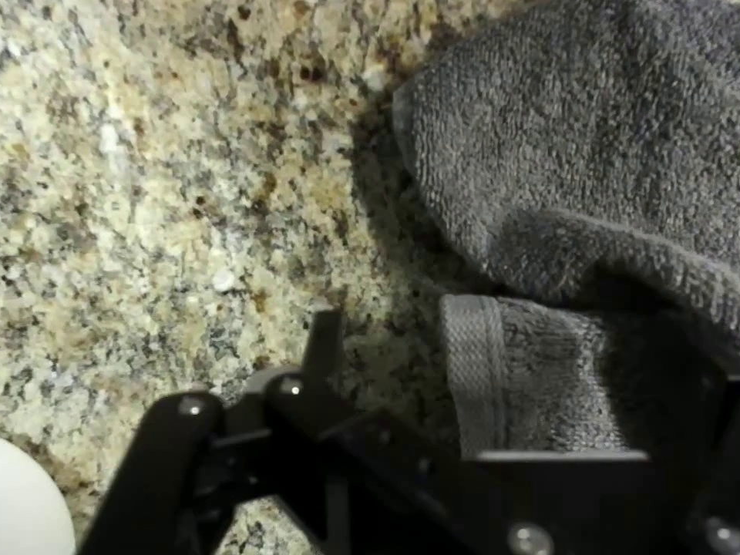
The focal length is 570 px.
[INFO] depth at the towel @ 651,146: 19.9 cm
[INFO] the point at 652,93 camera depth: 19.3 cm
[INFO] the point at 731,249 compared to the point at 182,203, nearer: The point at 731,249
